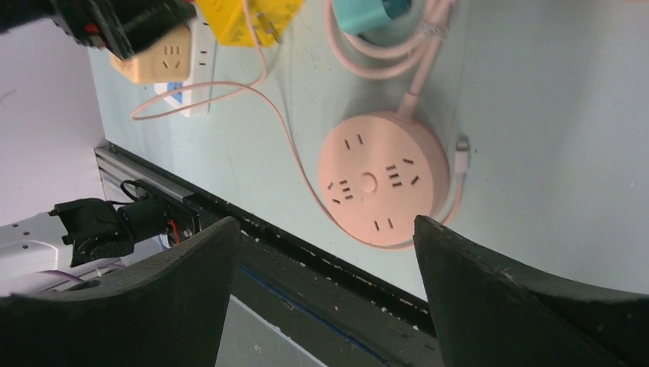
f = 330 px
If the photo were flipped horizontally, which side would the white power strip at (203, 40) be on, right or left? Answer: right
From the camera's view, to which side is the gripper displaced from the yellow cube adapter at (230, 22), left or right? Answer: right
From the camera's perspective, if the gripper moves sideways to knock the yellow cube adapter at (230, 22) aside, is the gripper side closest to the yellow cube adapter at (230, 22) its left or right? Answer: left
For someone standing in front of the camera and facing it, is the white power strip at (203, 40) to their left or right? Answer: right
